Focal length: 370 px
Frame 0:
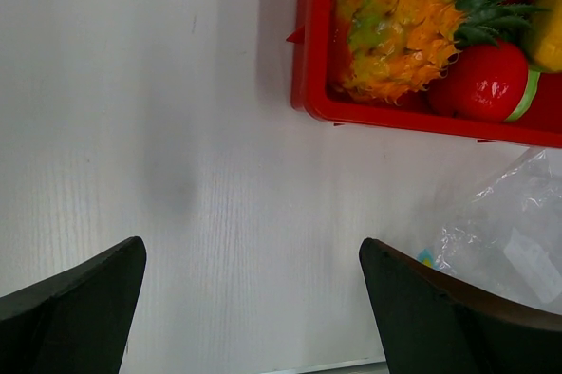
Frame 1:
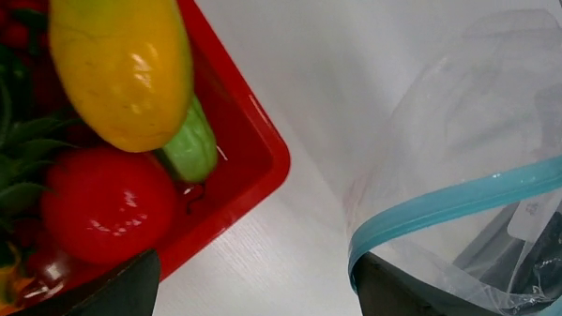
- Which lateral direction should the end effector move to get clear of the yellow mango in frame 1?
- Right.
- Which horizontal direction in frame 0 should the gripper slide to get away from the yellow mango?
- Left.
